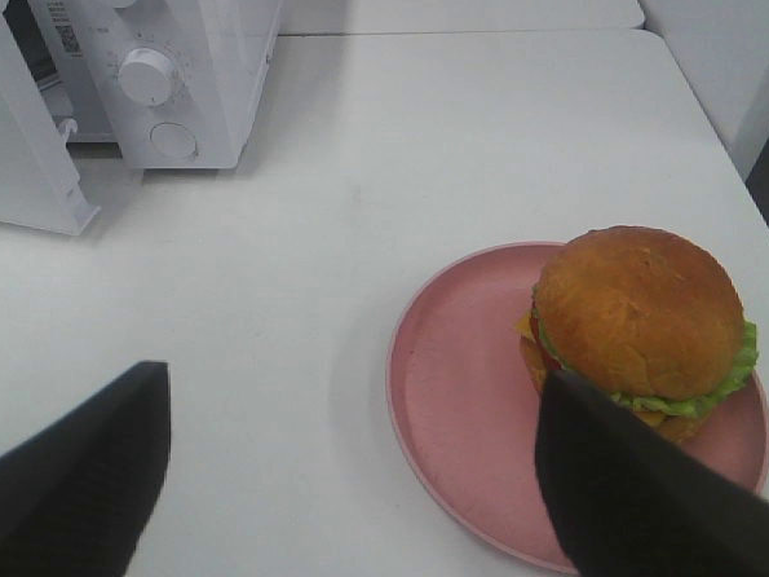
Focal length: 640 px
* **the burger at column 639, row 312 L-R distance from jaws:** 5.3 in right
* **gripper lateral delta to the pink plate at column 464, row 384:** 2.7 in right
